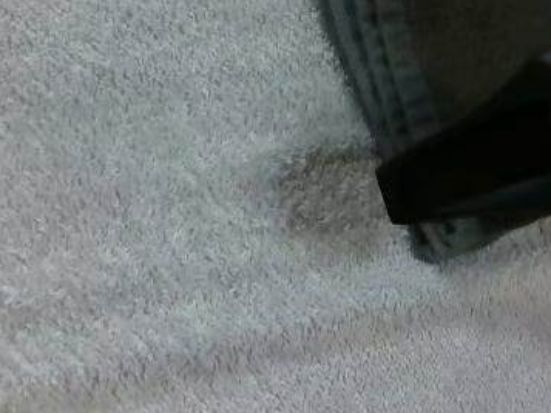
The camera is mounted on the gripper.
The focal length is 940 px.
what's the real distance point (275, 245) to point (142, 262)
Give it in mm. ~51 millimetres
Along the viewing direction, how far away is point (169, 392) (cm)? ~30.7 centimetres
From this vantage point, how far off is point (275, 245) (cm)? ~34.2 centimetres
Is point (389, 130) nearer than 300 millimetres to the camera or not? no
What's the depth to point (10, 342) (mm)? ~288 millimetres
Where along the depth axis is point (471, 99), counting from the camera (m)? ~0.394 metres
